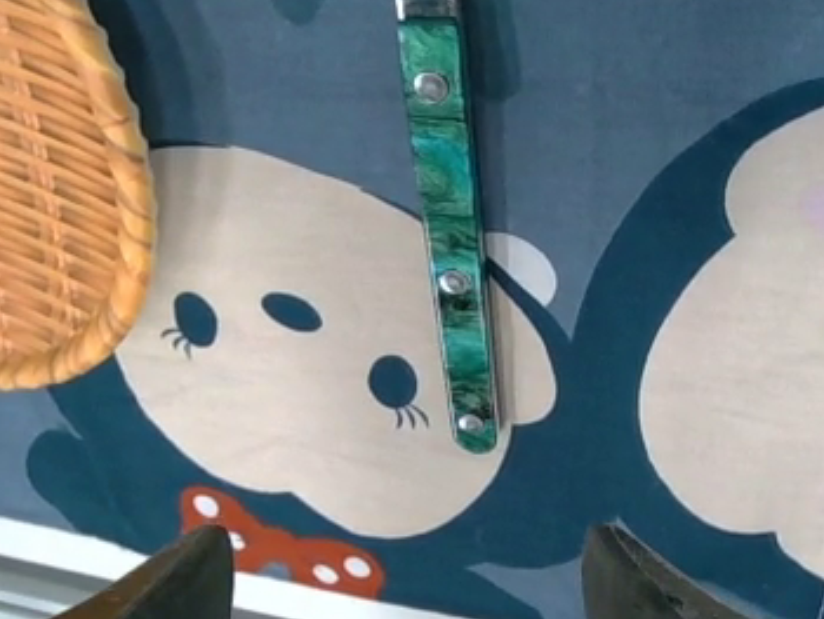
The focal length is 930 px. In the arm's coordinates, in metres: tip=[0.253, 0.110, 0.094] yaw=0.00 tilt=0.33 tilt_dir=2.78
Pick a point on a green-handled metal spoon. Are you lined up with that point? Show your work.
Green-handled metal spoon: pixel (448, 215)
Spot straight below the gripper: (518, 267)
Error right in the picture ≈ -0.014 m
Error up in the picture ≈ 0.015 m
Picture right, in the arm's axes = (cos(yaw), sin(yaw)) = (cos(0.00), sin(0.00)) = (1.000, 0.000)
Picture up, in the arm's axes = (-sin(yaw), cos(yaw)) = (0.000, 1.000)
Move = error right × picture right + error up × picture up = -0.014 × (1.000, 0.000) + 0.015 × (0.000, 1.000) = (-0.014, 0.015) m
Goal = tip + move = (0.253, 0.110) + (-0.014, 0.015) = (0.239, 0.125) m
Distance to move = √((-0.014)² + 0.015²) = 0.021 m
Lined up (within 0.02 m)? 0.021 ≥ 0.02, so no
